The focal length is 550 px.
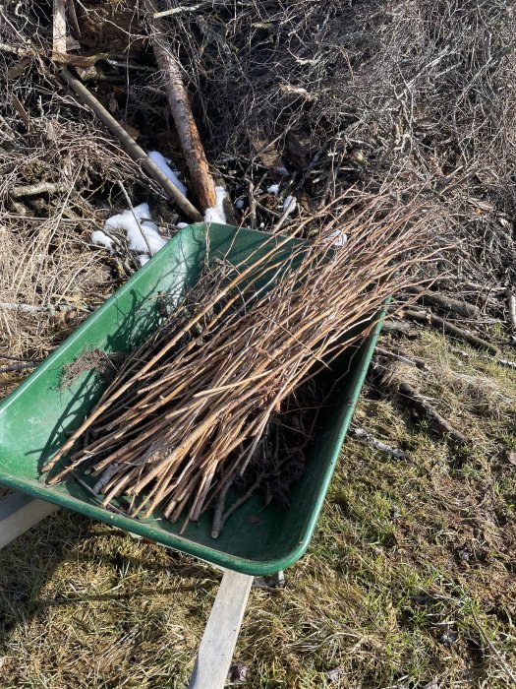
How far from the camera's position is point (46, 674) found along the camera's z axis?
2.03 m

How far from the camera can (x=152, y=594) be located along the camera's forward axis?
7.48 feet

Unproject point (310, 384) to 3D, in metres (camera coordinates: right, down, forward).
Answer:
(0.24, 0.18, 2.56)

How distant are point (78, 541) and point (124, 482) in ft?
2.24

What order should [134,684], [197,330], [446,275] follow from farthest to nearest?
[446,275] > [197,330] > [134,684]

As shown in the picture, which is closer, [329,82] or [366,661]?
[366,661]

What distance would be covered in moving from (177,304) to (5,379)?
106 cm

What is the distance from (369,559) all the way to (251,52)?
3.99 m

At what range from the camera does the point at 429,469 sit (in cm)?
283

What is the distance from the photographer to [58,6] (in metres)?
4.27

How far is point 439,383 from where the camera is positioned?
3.32m

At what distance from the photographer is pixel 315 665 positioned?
2082 mm

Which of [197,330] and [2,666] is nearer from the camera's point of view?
[2,666]

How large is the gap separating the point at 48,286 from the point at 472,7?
4.05 metres

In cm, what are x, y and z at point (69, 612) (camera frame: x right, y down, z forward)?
(-75, 107, 221)

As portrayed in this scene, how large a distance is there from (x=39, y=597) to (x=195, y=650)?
674 millimetres

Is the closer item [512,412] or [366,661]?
[366,661]

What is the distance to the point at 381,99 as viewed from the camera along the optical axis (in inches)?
163

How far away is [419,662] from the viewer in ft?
6.93

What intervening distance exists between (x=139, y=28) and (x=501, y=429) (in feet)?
13.0

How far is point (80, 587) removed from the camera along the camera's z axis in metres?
2.29

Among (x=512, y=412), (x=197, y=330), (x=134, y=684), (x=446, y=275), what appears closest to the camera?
(x=134, y=684)

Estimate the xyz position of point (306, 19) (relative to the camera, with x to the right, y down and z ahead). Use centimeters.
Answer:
(38, -254, 431)
